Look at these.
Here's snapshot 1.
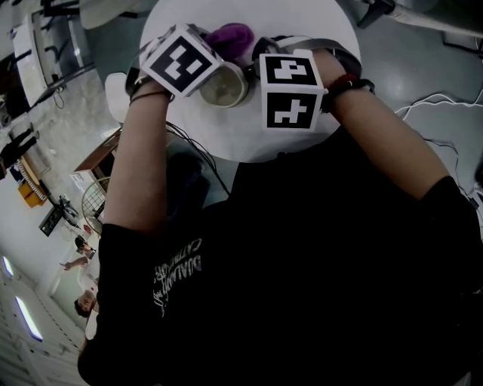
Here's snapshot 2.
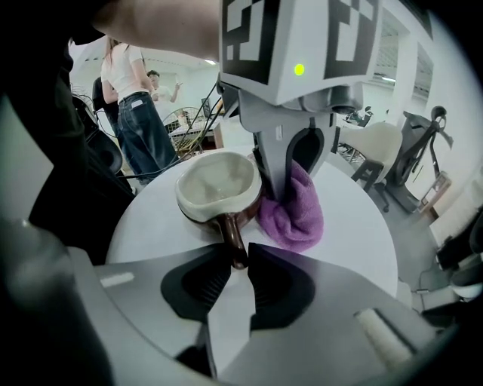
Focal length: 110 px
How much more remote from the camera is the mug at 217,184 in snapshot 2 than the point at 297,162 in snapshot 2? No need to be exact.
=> 0.03 m.
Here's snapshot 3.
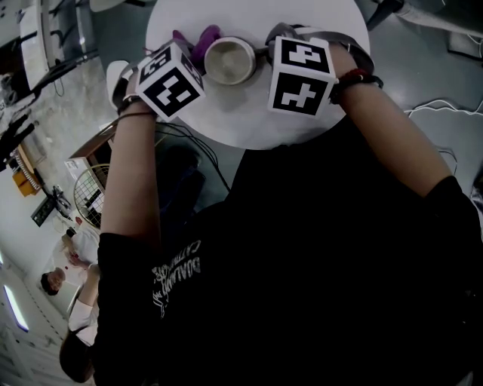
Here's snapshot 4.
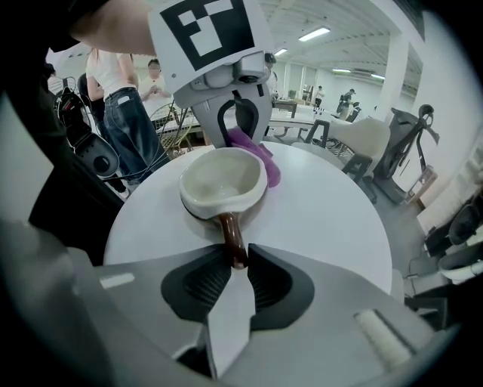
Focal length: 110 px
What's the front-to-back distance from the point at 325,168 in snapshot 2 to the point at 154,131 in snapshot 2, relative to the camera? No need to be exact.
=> 0.42 m.
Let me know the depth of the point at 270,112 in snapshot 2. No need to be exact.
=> 0.06 m.
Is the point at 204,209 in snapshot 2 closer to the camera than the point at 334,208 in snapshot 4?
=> Yes.
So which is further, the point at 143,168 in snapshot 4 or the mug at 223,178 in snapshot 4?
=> The point at 143,168 in snapshot 4.
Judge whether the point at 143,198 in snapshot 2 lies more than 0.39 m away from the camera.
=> No.
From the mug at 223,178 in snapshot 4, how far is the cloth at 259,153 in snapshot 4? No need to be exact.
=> 0.06 m.
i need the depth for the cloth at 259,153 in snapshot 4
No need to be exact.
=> 0.16 m.
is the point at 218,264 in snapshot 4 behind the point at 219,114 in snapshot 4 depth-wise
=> No.
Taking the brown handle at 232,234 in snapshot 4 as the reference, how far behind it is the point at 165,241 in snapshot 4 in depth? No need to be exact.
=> 0.04 m.
